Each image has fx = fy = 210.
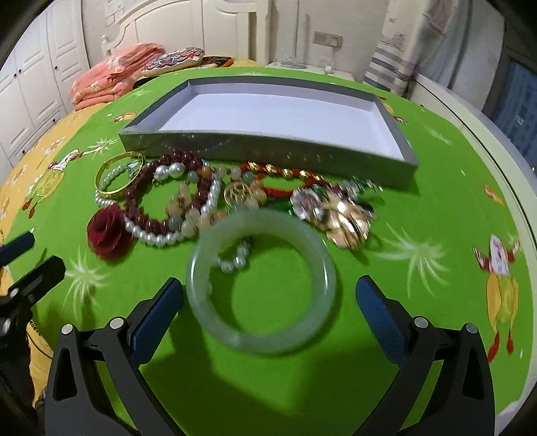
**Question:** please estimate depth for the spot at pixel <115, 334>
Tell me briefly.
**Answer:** Looks like 2.2 inches.

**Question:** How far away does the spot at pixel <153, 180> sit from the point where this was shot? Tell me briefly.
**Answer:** About 6.3 inches.

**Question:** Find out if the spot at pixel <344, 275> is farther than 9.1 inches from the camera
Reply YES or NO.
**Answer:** NO

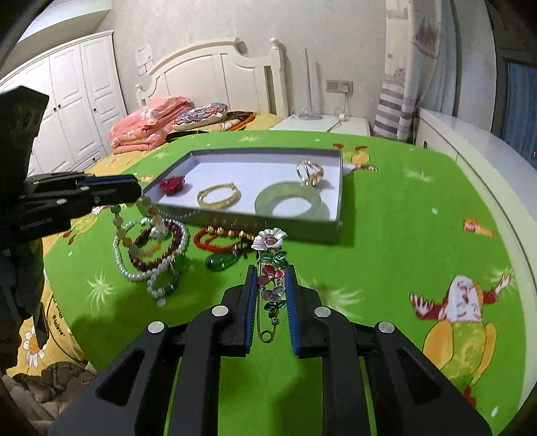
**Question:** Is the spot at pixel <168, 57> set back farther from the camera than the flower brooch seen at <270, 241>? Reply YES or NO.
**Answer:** YES

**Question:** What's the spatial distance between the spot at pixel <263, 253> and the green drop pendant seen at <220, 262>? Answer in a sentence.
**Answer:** The distance is about 3.3 inches.

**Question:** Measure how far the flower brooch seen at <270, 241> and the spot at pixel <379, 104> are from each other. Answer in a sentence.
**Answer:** They're about 41.9 inches apart.

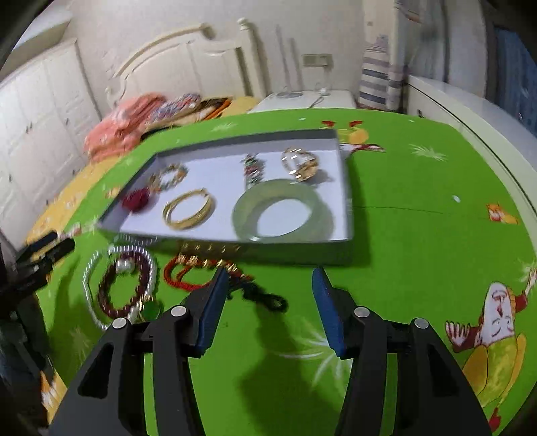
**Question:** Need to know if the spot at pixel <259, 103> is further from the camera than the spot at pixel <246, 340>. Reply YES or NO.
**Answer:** YES

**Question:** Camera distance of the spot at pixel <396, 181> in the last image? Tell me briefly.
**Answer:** Roughly 7.7 inches.

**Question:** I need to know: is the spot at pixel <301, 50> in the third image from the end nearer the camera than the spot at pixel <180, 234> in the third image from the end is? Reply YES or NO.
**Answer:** NO

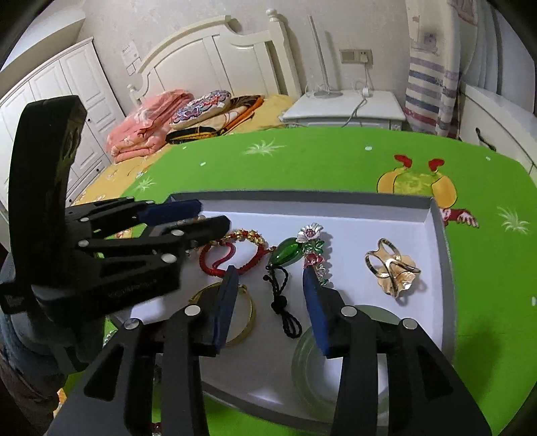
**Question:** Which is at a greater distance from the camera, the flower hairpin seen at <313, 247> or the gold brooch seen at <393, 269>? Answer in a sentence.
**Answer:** The flower hairpin sits farther back.

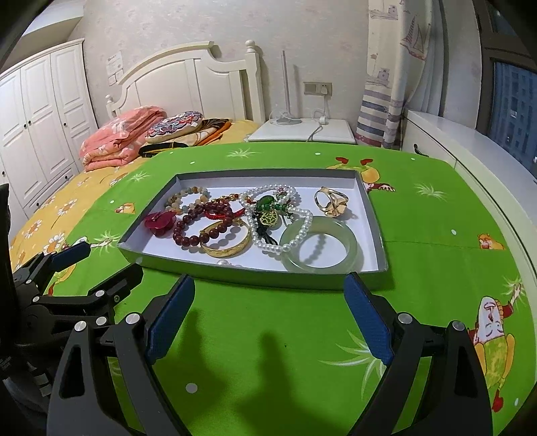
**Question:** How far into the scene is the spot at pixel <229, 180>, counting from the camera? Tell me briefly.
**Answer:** Roughly 12.5 inches from the viewpoint.

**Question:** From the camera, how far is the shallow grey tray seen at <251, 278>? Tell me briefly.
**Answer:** 7.0 inches from the camera.

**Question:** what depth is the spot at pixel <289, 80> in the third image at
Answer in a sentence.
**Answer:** It's roughly 41.6 inches from the lens.

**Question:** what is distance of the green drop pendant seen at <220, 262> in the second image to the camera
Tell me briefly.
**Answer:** Somewhere near 8.0 inches.

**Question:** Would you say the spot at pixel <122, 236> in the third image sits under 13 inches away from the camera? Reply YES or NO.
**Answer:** YES

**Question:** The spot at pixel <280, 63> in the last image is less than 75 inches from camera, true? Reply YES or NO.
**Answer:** YES

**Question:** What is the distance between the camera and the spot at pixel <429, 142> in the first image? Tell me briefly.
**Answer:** Depth: 9.0 inches.

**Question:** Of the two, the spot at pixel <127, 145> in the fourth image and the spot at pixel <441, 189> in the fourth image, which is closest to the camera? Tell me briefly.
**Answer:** The spot at pixel <441, 189> in the fourth image.

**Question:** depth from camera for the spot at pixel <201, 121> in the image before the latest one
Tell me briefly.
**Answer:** Approximately 36.4 inches.

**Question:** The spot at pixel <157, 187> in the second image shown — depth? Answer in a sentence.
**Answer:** That's 12.5 inches.

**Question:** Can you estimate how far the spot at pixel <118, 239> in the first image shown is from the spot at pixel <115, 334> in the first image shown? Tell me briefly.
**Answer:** ~3.3 inches

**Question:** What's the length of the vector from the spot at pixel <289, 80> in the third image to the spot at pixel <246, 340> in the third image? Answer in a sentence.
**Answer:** It comes to 52.8 inches.

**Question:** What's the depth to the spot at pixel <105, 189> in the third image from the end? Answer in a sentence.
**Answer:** It's about 13.6 inches away.

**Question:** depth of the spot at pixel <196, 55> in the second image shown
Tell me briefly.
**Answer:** Maybe 44.7 inches.

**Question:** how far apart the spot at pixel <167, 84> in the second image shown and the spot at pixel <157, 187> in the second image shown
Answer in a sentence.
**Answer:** The distance is about 68.6 inches.

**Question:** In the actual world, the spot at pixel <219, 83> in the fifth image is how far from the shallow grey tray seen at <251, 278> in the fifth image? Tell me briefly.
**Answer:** Roughly 54.8 inches in a straight line.

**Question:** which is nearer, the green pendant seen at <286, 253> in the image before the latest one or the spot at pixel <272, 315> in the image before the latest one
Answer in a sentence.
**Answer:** The spot at pixel <272, 315> in the image before the latest one is nearer the lens.

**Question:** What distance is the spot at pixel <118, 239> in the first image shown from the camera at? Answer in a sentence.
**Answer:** I'd estimate 4.6 inches.

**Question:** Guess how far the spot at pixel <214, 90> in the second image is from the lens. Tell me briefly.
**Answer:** 51.9 inches.

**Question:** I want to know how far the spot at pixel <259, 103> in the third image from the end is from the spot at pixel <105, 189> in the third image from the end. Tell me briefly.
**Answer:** About 36.7 inches apart.

